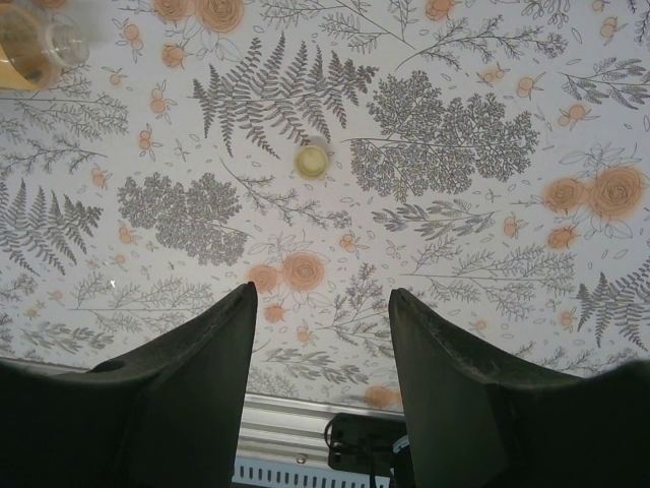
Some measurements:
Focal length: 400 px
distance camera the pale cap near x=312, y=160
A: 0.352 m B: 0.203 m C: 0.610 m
A
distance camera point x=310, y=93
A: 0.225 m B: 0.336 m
B
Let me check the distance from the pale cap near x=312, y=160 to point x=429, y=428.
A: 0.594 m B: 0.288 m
B
